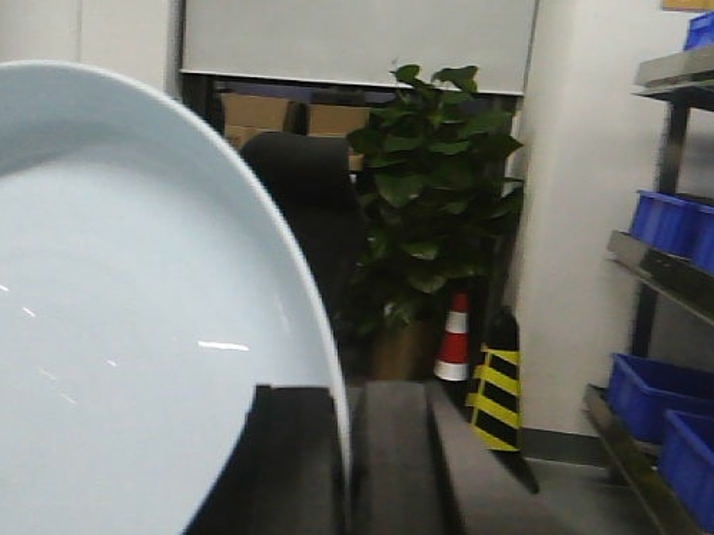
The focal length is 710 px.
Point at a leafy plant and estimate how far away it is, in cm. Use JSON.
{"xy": [435, 205], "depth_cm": 270.2}
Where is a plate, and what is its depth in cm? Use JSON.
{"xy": [57, 349], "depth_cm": 16.4}
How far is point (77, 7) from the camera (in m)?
3.379
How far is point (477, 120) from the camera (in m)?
2.692
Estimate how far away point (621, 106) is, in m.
2.248
